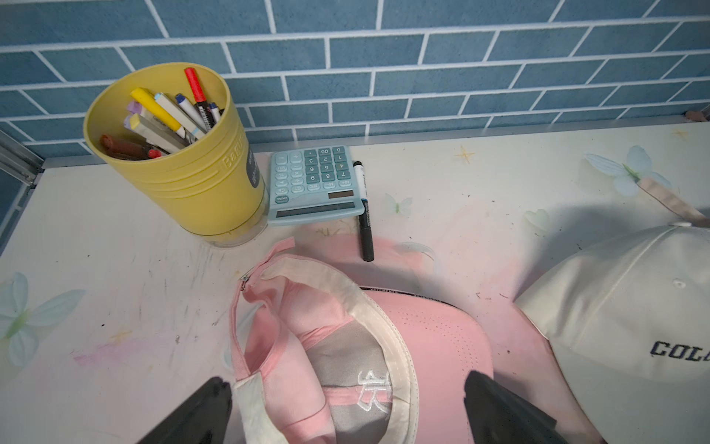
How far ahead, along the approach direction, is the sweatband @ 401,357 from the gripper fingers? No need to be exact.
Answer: Roughly 8 cm ahead of the tips.
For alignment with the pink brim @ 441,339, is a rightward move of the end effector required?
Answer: Yes
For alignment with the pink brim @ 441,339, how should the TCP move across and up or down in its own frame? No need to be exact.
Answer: It's 9 cm right and 10 cm down in the gripper's frame.
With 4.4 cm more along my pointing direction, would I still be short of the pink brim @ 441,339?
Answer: Yes
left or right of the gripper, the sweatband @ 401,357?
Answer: Right!
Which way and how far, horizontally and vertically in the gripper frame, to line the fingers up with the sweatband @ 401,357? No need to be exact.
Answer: To center the sweatband @ 401,357 on the tool axis, the gripper moves 5 cm right and 9 cm down.
